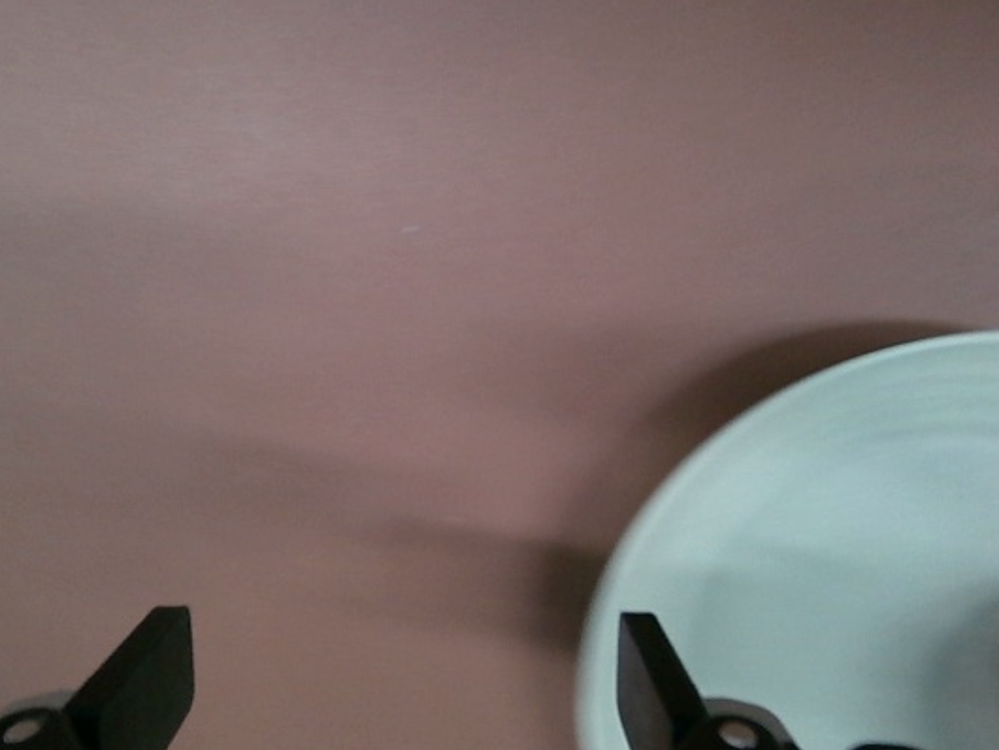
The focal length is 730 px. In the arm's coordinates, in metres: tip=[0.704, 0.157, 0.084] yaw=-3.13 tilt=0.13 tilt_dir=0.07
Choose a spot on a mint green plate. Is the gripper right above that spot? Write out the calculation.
Mint green plate: pixel (832, 530)
Going straight down, the gripper lands at: (457, 507)
Error right in the image: about 0.120 m
Error up in the image: about -0.003 m
Image right, in the arm's axes = (cos(yaw), sin(yaw)) = (cos(-3.13), sin(-3.13)) = (-1.000, -0.012)
Image up, in the arm's axes = (-sin(yaw), cos(yaw)) = (0.012, -1.000)
Move = error right * image right + error up * image up = 0.120 * (-1.000, -0.012) + (-0.003) * (0.012, -1.000) = (-0.120, 0.002) m
Target = tip + move = (0.704, 0.157) + (-0.120, 0.002) = (0.584, 0.159) m
Distance to move = sqrt((-0.120)^2 + 0.002^2) = 0.120 m
Lined up (within 0.02 m)? 0.120 >= 0.02, so no
